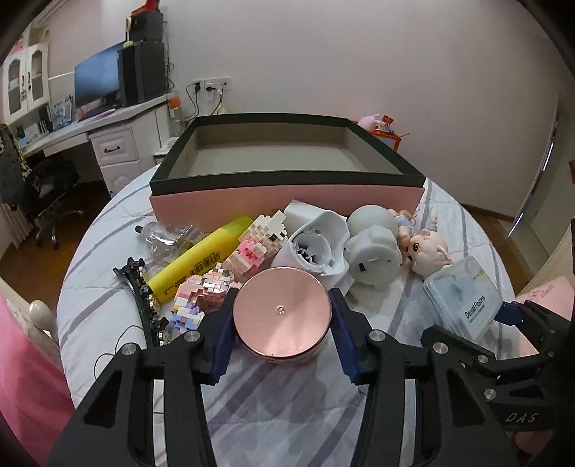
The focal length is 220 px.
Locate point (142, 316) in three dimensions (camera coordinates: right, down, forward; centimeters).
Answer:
(-9.5, 5.4, 12.1)

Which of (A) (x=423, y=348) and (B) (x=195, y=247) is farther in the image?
(B) (x=195, y=247)

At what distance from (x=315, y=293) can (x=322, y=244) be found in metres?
0.06

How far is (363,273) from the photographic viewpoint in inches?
6.20

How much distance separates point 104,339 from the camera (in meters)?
0.11

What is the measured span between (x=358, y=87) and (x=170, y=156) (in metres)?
1.37

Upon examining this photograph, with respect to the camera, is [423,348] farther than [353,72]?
No

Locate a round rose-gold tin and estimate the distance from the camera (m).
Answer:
[282,313], 0.096 m

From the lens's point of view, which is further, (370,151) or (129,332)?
(370,151)

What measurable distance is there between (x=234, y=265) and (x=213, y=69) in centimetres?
141.2

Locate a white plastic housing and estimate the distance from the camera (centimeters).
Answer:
(311,244), 15.8 centimeters

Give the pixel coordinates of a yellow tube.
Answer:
(201, 262)

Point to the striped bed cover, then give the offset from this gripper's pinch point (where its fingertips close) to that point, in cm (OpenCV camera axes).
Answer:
(288, 413), offset (0.4, 6.6, -3.4)

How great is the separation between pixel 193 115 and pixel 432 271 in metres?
1.51

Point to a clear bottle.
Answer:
(169, 239)

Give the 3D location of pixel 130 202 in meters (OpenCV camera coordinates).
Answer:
(-0.190, -0.043, 0.229)

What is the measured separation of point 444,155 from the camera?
1.36 m

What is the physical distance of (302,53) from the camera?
0.97 m

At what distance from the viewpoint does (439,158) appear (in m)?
1.38

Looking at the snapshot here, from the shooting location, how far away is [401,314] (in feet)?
0.49

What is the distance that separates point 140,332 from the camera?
4.73 inches

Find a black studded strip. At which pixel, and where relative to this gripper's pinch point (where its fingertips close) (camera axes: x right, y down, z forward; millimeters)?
(138, 287), offset (-107, 4, 7)

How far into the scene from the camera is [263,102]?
1.19 meters
